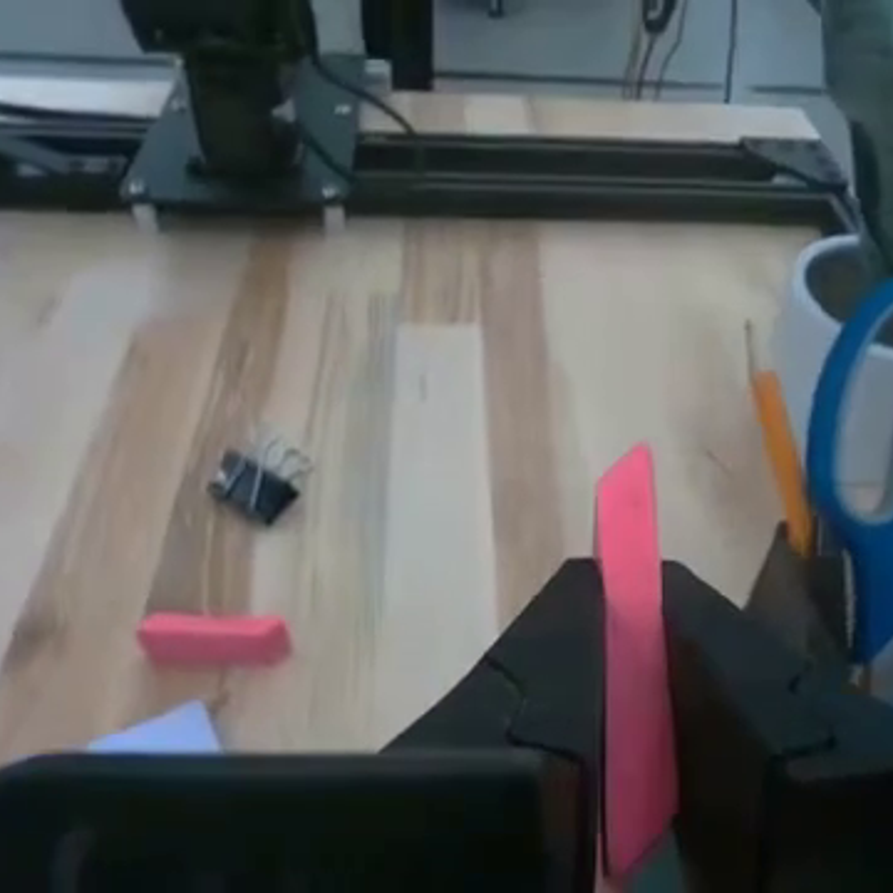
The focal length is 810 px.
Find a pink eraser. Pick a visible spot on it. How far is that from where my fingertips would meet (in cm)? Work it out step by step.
Where the fingertips would meet: at (624, 588), depth ≈ 10.9 cm
Pink eraser: at (204, 641), depth ≈ 27.4 cm
Forward = object depth − fingertip depth = 27.4 − 10.9 = 16.5 cm
Right of the fingertips ≈ -12.7 cm
Down from the fingertips ≈ 4.6 cm
Straight-line distance = √(forward² + right² + down²) = √(16.5² + (-12.7)² + 4.6²) = 21.3 cm
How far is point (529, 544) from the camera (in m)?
0.332
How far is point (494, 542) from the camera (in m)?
0.331
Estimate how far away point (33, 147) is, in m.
0.460
